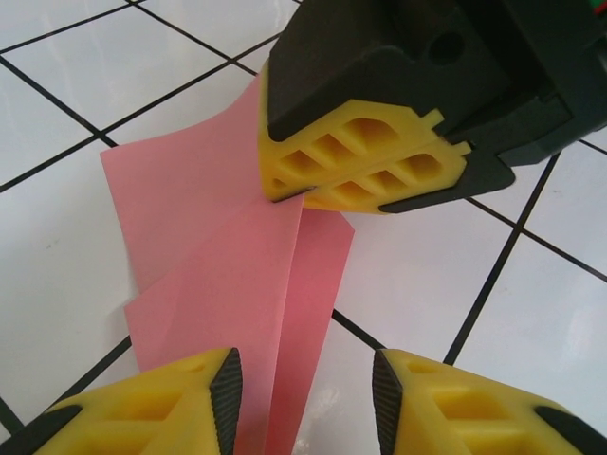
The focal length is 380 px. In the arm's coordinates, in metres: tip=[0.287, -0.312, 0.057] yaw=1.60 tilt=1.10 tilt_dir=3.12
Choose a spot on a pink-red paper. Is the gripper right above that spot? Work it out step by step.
Pink-red paper: pixel (205, 212)
Where the gripper would land: (290, 407)
Gap right in the picture: about -0.043 m
Gap up in the picture: about 0.083 m
Picture right, in the arm's axes = (cos(yaw), sin(yaw)) = (cos(1.60), sin(1.60)) = (-0.029, 1.000)
Picture up, in the arm's axes = (-sin(yaw), cos(yaw)) = (-1.000, -0.029)
Move = gap right * picture right + gap up * picture up = -0.043 * (-0.029, 1.000) + 0.083 * (-1.000, -0.029) = (-0.082, -0.045) m
Goal = tip + move = (0.287, -0.312) + (-0.082, -0.045) = (0.205, -0.357) m
Distance to move = sqrt((-0.082)^2 + (-0.045)^2) = 0.094 m
Lined up (within 0.02 m)? 0.094 >= 0.02, so no
